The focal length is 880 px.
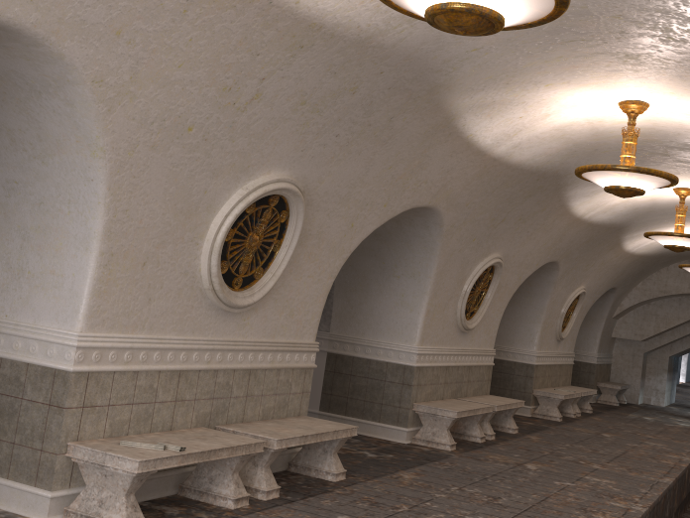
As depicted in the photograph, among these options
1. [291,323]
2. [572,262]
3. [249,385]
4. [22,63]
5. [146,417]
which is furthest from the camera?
[572,262]

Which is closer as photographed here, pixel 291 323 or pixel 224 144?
pixel 224 144

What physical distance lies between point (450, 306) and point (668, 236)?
342cm

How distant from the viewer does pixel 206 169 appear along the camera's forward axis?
6.53 meters

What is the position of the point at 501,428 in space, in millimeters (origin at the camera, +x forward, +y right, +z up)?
(13780, 2444, -2639)

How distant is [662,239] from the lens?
1268 cm

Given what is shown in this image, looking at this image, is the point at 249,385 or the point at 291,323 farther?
the point at 291,323

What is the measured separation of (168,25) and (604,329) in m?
18.8

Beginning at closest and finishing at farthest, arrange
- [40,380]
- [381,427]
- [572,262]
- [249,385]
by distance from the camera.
[40,380] → [249,385] → [381,427] → [572,262]

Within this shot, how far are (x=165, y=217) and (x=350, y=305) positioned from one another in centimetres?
563

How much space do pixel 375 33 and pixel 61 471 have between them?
371 cm

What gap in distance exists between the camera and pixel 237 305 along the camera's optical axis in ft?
24.3

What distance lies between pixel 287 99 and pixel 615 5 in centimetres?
249

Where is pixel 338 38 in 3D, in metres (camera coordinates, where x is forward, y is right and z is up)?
(6.23, -0.05, 1.58)

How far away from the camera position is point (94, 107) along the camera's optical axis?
5381 millimetres

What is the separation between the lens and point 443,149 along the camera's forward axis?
8.87 m

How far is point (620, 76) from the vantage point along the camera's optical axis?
7.76 metres

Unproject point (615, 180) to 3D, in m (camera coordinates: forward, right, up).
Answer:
(8.33, 2.61, 0.76)

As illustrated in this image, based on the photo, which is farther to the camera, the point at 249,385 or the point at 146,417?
the point at 249,385

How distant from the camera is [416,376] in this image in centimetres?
1139

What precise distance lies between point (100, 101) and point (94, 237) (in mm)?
1022

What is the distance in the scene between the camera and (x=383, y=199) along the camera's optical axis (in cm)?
892

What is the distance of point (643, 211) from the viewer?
14760mm
